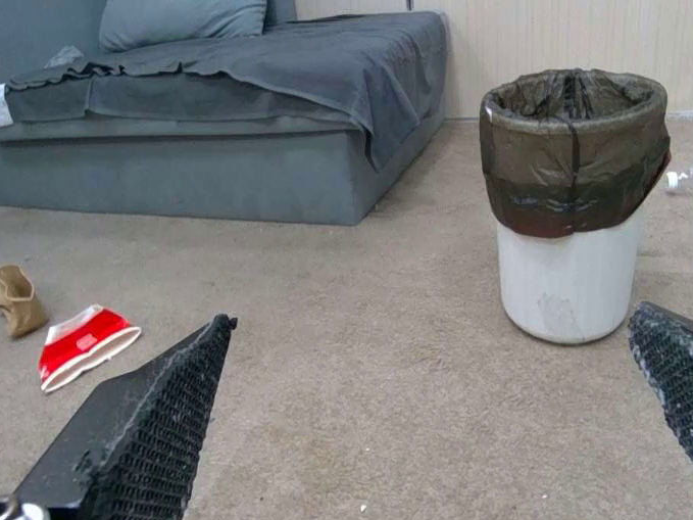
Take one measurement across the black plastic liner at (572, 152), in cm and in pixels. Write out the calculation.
Real size ≈ 25.3 cm
Edge pixels: (482, 159), (668, 146)
Size in pixels = √((668 - 482)² + (159 - 146)²) = 186 px
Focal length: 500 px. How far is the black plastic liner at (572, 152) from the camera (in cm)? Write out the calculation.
Depth = focal length × real size / size in pixels = 500 × 25.3 / 186 = 68.0 cm
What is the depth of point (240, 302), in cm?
96.7
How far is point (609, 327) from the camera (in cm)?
73.4
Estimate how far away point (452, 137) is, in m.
1.664
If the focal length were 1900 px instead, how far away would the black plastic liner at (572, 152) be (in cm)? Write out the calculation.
Depth = focal length × real size / size in pixels = 1900 × 25.3 / 186 = 258.4 cm
